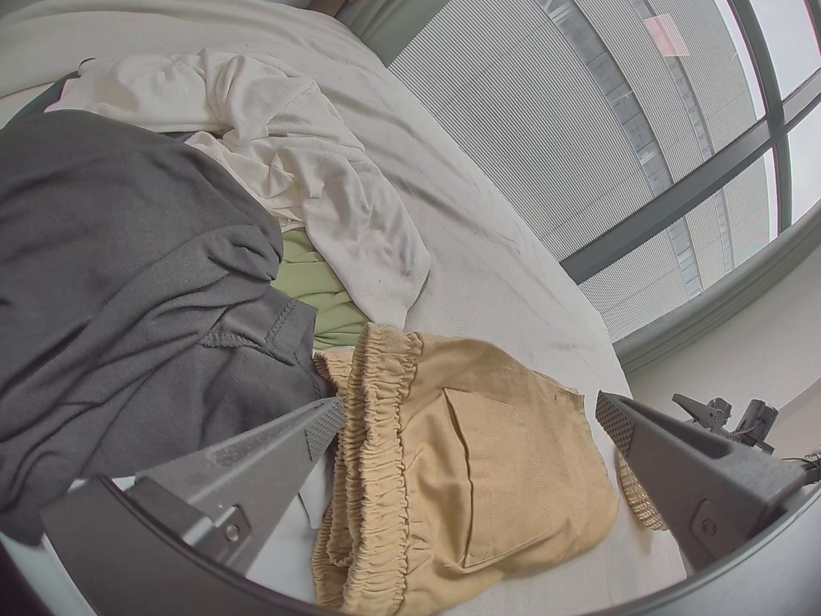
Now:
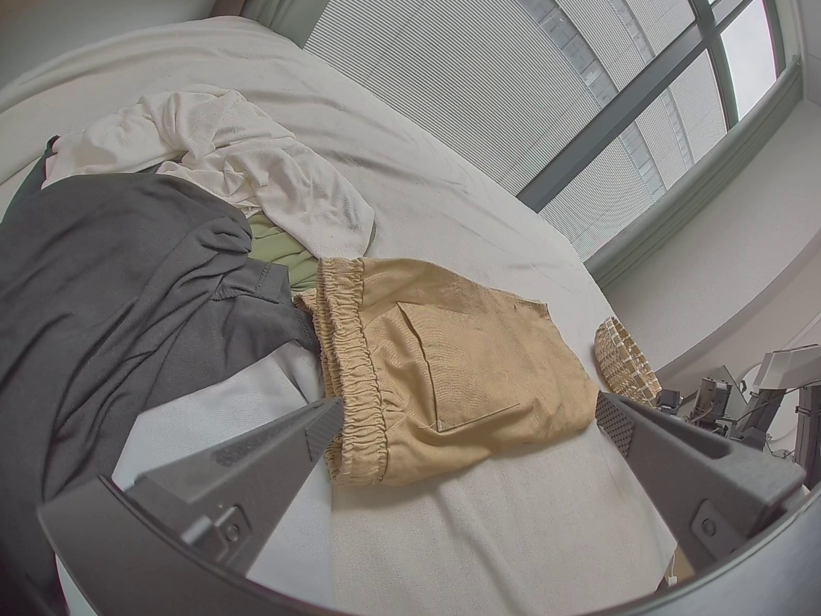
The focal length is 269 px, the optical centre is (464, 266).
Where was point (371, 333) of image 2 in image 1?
[410, 436]
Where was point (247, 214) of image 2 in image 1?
[284, 227]
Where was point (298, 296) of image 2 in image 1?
[322, 356]
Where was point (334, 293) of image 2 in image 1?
[375, 381]
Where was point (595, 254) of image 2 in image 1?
[624, 338]
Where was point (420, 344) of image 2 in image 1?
[466, 455]
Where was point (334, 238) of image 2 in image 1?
[382, 282]
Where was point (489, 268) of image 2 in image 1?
[533, 345]
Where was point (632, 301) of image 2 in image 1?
[654, 393]
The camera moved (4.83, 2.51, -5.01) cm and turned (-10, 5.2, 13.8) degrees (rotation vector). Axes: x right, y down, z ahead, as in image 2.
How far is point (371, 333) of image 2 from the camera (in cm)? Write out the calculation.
Same point in image 1: (410, 436)
Lens distortion: too large to triangulate
Depth: about 19.2 cm
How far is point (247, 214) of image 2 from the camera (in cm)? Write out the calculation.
Same point in image 1: (284, 227)
Lens distortion: too large to triangulate
Depth: about 20.4 cm
